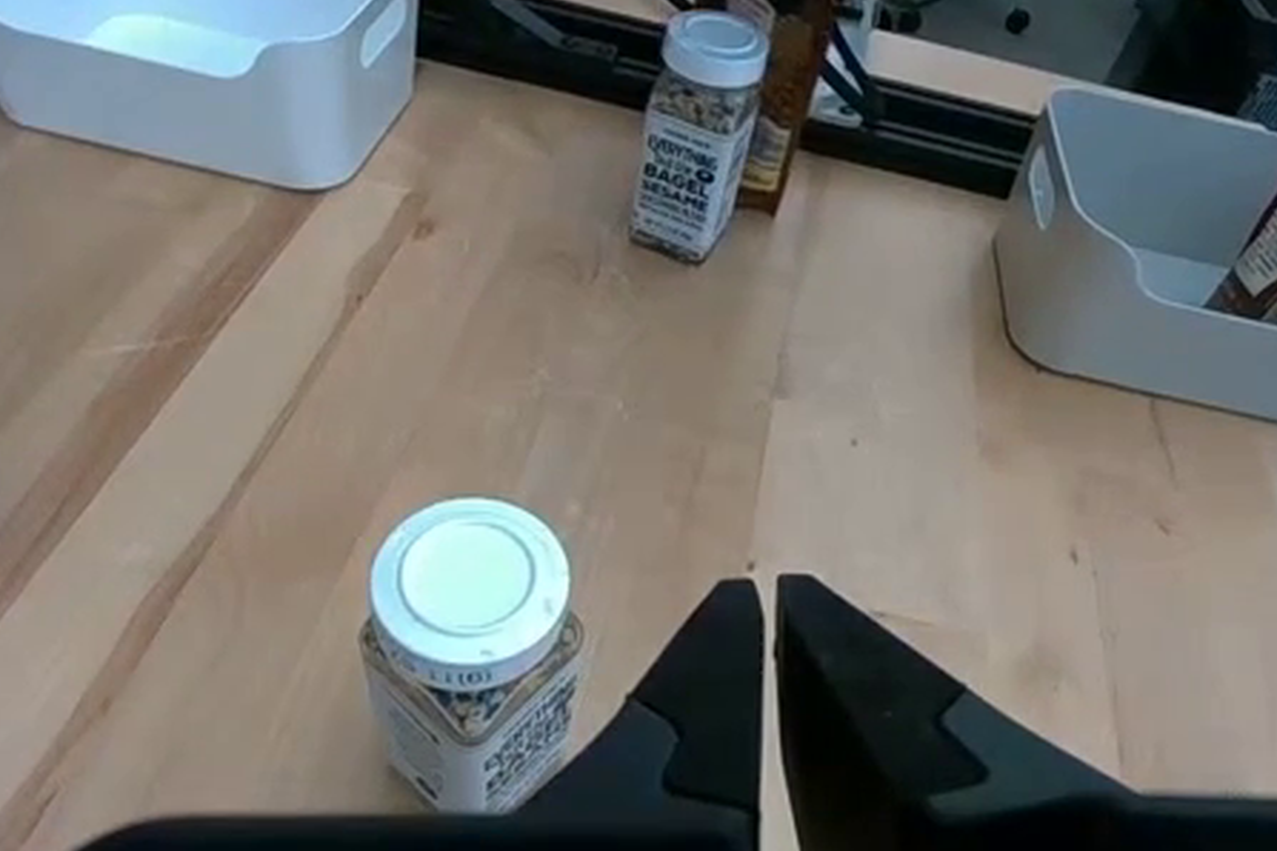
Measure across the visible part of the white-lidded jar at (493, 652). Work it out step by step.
Actual span ≈ 5.2 cm
Edge pixels: (366, 675), (583, 636)
Span in pixels = sqrt((583 - 366)^2 + (675 - 636)^2) = 220 px
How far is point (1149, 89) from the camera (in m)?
2.033
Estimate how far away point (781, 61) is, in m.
0.443
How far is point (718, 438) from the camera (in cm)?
39.1
